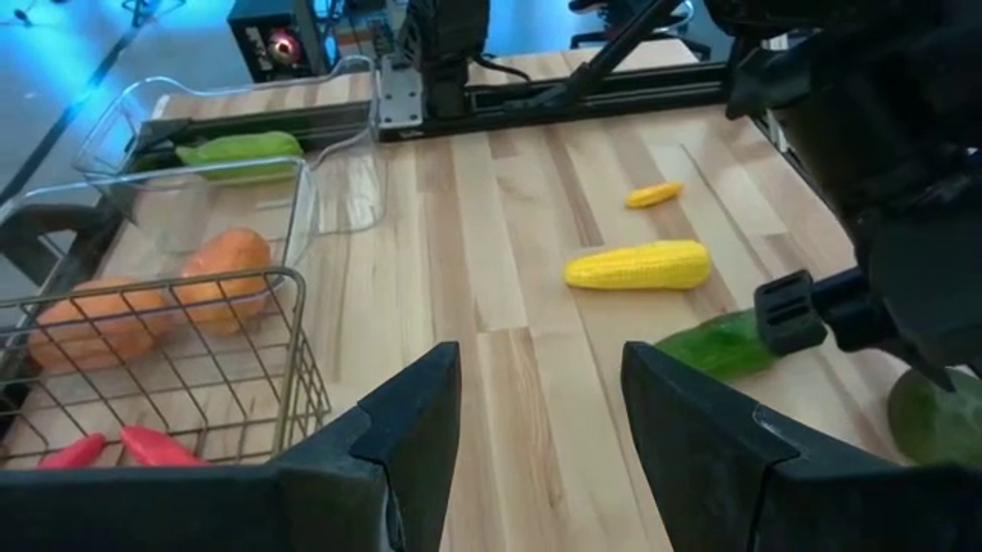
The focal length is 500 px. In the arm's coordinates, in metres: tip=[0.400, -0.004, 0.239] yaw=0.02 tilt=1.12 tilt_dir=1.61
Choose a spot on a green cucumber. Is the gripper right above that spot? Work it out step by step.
Green cucumber: pixel (721, 345)
Where the gripper would land: below the picture
Error right in the picture ≈ 0.142 m
Error up in the picture ≈ 0.151 m
Picture right, in the arm's axes = (cos(yaw), sin(yaw)) = (cos(0.02), sin(0.02)) = (1.000, 0.020)
Picture up, in the arm's axes = (-sin(yaw), cos(yaw)) = (-0.020, 1.000)
Move = error right × picture right + error up × picture up = 0.142 × (1.000, 0.020) + 0.151 × (-0.020, 1.000) = (0.139, 0.154) m
New position = tip + move = (0.400, -0.004) + (0.139, 0.154) = (0.539, 0.150) m
Distance to move = √(0.139² + 0.154²) = 0.207 m
Lined up (within 0.02 m)? 0.207 ≥ 0.02, so no
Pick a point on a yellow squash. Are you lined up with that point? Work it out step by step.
Yellow squash: pixel (637, 264)
Where the gripper would land: below the picture
Error right in the picture ≈ 0.099 m
Error up in the picture ≈ 0.237 m
Picture right, in the arm's axes = (cos(yaw), sin(yaw)) = (cos(0.02), sin(0.02)) = (1.000, 0.020)
Picture up, in the arm's axes = (-sin(yaw), cos(yaw)) = (-0.020, 1.000)
Move = error right × picture right + error up × picture up = 0.099 × (1.000, 0.020) + 0.237 × (-0.020, 1.000) = (0.094, 0.239) m
New position = tip + move = (0.400, -0.004) + (0.094, 0.239) = (0.494, 0.235) m
Distance to move = √(0.094² + 0.239²) = 0.257 m
Lined up (within 0.02 m)? 0.257 ≥ 0.02, so no
